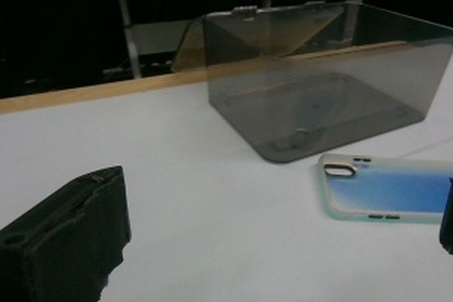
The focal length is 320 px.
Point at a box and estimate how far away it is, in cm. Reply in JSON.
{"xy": [324, 80], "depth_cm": 26.1}
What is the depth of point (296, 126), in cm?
27.7
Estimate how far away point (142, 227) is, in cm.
23.2
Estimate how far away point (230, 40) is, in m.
0.292
